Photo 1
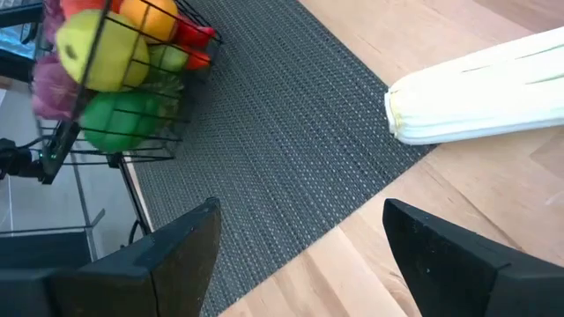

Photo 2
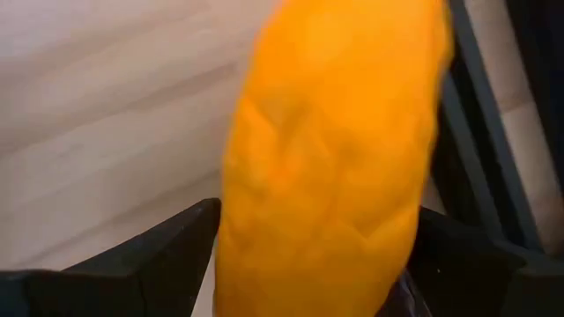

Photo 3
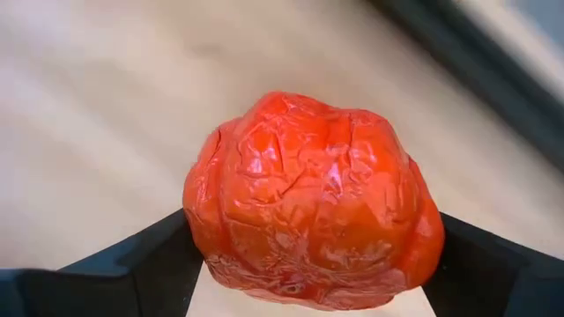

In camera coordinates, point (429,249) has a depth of 7cm.
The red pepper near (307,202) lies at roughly 7cm from the camera.
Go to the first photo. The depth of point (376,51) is 26cm.
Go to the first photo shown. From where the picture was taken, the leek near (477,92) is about 18cm away.
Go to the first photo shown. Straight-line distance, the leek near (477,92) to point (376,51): 11cm.
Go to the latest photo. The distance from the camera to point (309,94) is 16cm.
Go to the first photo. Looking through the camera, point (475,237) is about 7cm away.
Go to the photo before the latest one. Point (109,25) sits 10cm from the camera.
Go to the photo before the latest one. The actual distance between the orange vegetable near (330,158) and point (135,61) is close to 8cm.
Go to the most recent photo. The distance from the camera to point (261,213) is 7cm.
